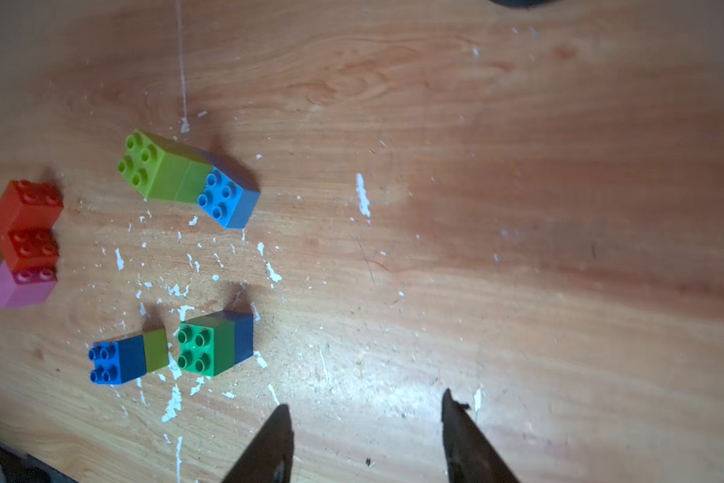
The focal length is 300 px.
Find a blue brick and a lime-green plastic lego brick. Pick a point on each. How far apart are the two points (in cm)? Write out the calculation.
Blue brick: at (117, 357), depth: about 24.7 cm
Lime-green plastic lego brick: at (152, 338), depth: about 27.7 cm
Offset across the image: about 1.0 cm
Depth offset = 27.7 - 24.7 = 3.0 cm
Total distance = sqrt(offset across the image^2 + depth offset^2) = sqrt(1.0^2 + 3.0^2) = 3.2 cm
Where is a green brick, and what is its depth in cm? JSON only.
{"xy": [206, 333], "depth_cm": 21.8}
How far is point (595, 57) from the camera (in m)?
0.162
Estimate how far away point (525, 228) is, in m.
0.177
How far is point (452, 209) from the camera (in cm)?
19.1
